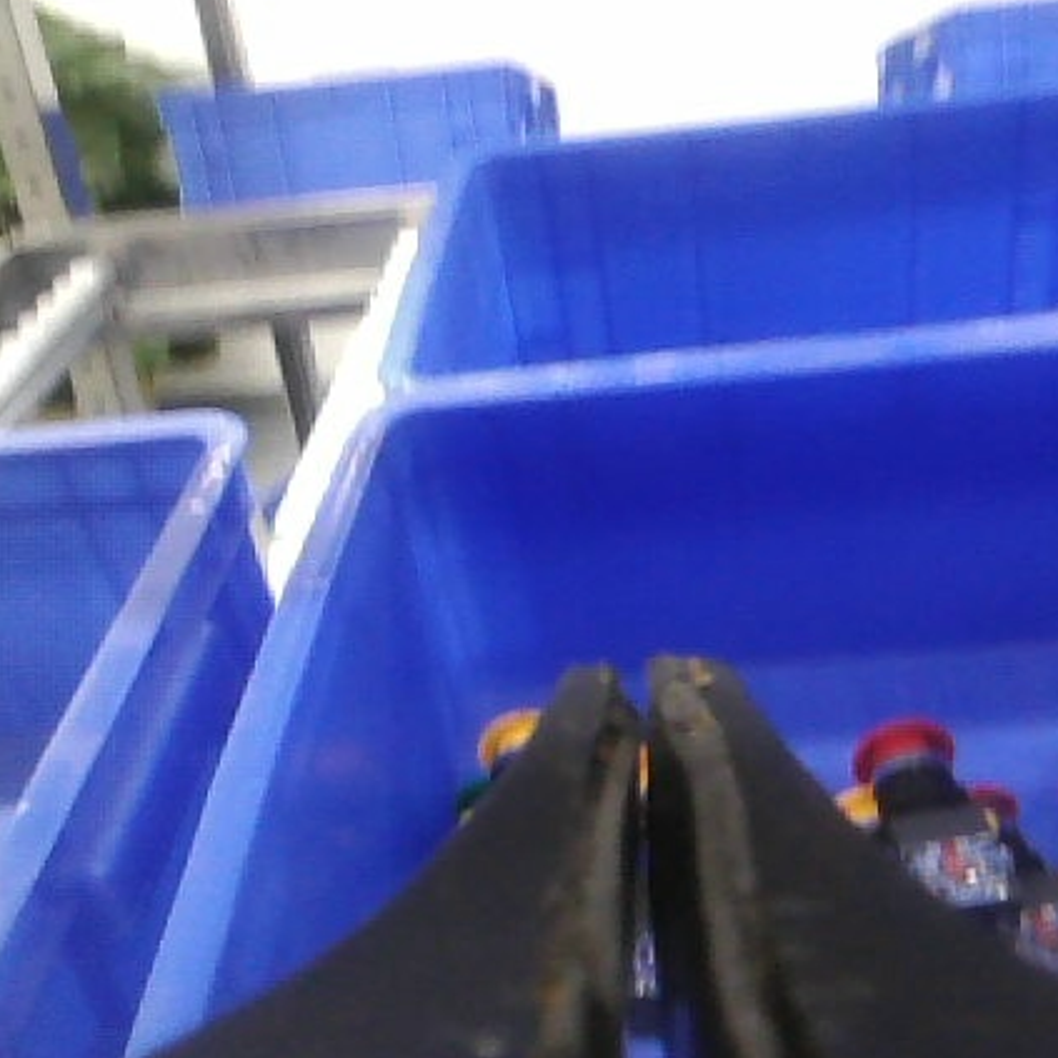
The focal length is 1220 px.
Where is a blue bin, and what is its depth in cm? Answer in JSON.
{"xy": [1011, 534], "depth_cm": 51.8}
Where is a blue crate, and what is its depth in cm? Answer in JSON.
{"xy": [248, 143], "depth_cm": 149.4}
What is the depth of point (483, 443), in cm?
48.9
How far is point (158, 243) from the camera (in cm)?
114.8
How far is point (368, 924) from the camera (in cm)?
7.9
